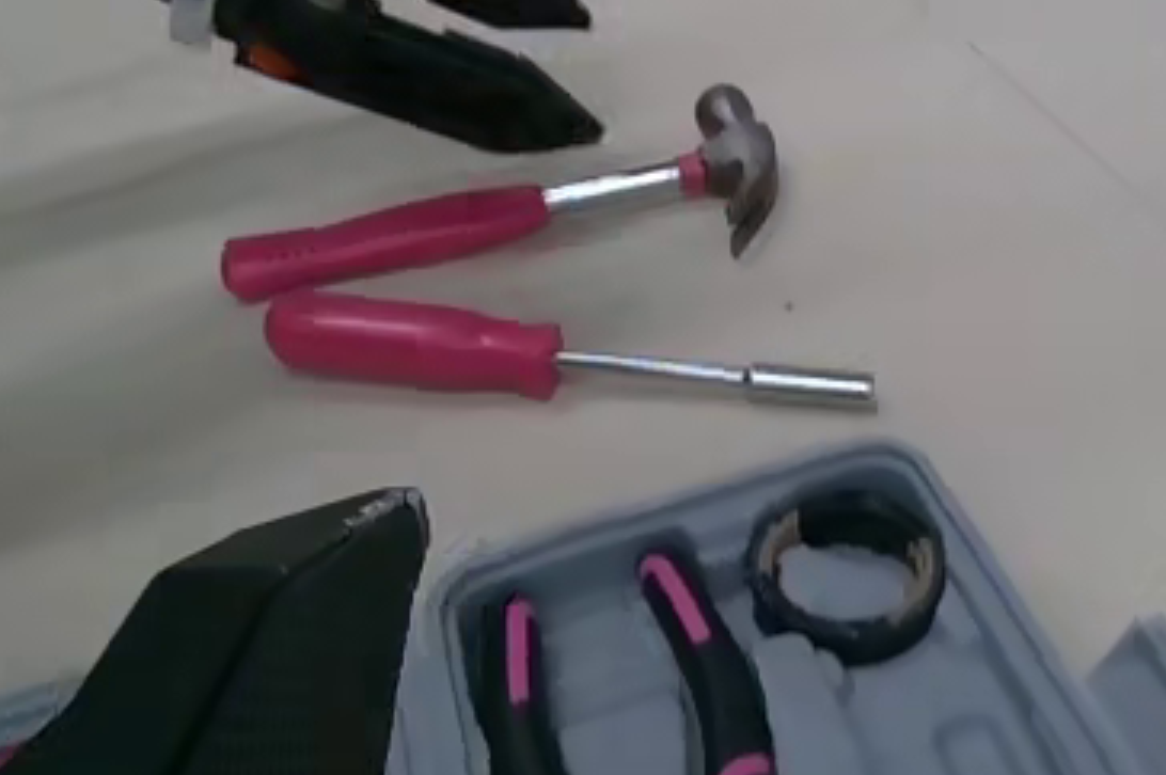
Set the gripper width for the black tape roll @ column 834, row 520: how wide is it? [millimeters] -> About 42 millimeters across.
